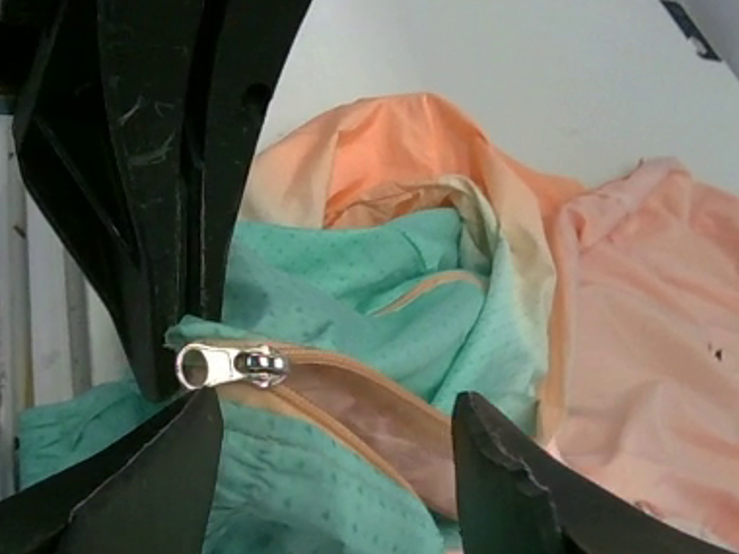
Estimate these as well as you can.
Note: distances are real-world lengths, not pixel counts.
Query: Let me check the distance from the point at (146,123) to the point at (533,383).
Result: Close to 300 mm.
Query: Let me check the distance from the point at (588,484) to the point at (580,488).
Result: Close to 2 mm.
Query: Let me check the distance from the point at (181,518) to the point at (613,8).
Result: Close to 866 mm.
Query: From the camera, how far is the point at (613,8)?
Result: Its depth is about 860 mm.
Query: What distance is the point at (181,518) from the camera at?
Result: Roughly 120 mm from the viewpoint.
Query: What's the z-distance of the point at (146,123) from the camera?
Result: Close to 173 mm.
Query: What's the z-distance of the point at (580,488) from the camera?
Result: Looks like 96 mm.
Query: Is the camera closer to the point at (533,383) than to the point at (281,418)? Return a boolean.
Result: False
